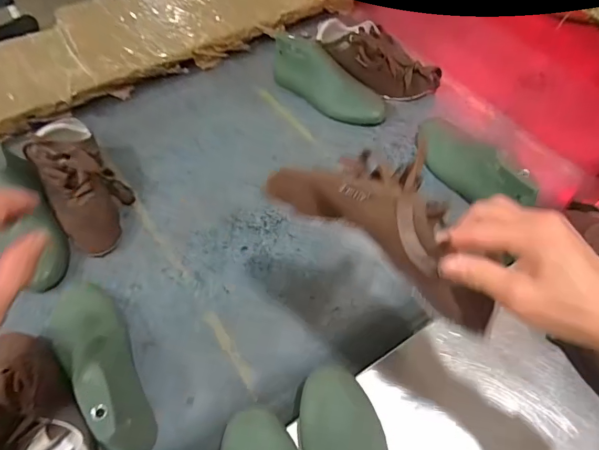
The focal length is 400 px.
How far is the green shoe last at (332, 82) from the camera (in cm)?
77.1
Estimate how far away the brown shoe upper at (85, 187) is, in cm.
64.7
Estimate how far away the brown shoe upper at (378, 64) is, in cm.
79.1
